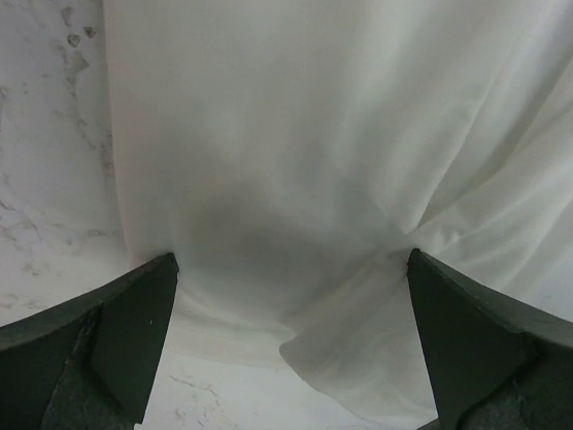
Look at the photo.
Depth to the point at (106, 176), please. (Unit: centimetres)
14.0 cm
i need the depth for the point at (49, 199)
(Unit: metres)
0.144 m
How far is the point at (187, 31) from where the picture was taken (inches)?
4.6 in
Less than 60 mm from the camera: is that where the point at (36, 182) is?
No
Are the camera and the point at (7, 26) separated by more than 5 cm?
Yes
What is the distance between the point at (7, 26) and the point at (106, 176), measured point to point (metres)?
0.050 m
